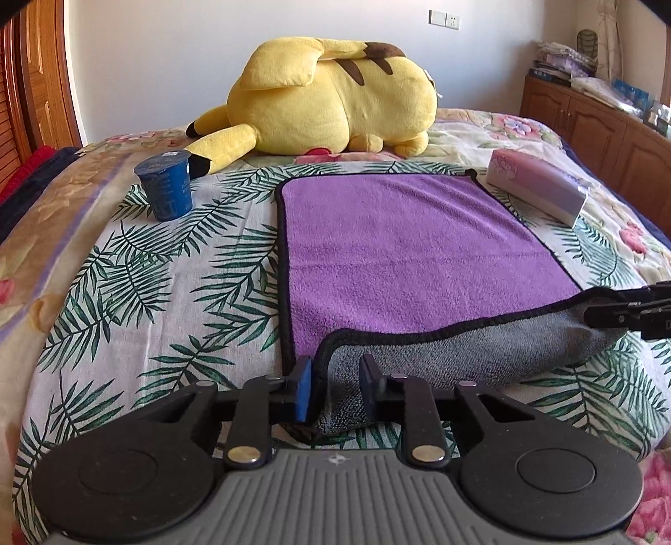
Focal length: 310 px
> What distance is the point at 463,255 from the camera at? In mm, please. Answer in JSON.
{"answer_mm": 267}
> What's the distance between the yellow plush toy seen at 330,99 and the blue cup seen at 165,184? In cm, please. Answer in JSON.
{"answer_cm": 31.0}
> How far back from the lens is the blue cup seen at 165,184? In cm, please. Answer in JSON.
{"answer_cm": 27.6}
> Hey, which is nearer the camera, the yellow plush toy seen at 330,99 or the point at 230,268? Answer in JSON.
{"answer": "point at 230,268"}
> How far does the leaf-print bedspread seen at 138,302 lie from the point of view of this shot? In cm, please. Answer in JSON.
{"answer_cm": 21.7}
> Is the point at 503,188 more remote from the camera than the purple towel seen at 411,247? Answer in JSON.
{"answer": true}
